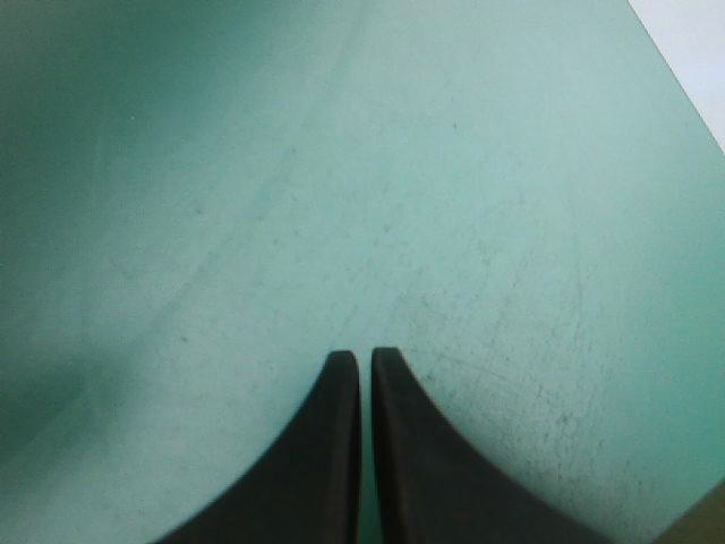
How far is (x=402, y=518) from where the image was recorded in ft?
0.211

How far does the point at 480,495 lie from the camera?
0.218 feet

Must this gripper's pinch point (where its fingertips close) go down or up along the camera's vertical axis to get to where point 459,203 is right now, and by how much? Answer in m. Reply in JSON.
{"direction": "up", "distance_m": 0.053}

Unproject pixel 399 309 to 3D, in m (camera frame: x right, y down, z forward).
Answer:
(0.019, 0.030, 0.257)

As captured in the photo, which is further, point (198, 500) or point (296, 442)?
point (198, 500)

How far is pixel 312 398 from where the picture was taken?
95 mm

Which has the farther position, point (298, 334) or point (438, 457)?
point (298, 334)

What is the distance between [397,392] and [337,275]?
148 mm

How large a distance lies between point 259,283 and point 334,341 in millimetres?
41

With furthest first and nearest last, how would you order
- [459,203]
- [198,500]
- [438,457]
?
[459,203] > [198,500] > [438,457]

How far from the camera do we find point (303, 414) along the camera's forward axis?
0.090 m

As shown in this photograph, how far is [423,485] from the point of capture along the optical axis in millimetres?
69

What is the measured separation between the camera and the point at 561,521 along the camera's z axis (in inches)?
2.38

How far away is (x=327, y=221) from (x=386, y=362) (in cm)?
14.1

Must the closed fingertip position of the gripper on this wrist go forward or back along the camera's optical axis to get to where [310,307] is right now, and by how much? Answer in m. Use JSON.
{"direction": "forward", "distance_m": 0.112}

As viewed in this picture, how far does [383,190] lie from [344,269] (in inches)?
1.77

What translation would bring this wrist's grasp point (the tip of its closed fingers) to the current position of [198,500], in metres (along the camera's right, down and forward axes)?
(-0.057, 0.058, 0.077)

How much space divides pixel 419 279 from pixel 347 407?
178 millimetres

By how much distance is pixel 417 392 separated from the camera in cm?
9.6

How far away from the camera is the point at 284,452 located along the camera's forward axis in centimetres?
7.9

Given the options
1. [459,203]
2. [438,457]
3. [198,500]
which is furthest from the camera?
[459,203]

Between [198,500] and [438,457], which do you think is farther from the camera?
[198,500]

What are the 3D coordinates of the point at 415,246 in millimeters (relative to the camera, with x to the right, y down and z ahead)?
(27, 1, 269)

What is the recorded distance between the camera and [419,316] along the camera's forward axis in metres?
0.262

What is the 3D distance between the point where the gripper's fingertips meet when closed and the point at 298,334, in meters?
0.110

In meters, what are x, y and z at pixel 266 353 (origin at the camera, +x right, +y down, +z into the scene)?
(-0.036, 0.043, 0.219)

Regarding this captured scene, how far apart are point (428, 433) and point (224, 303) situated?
144 mm
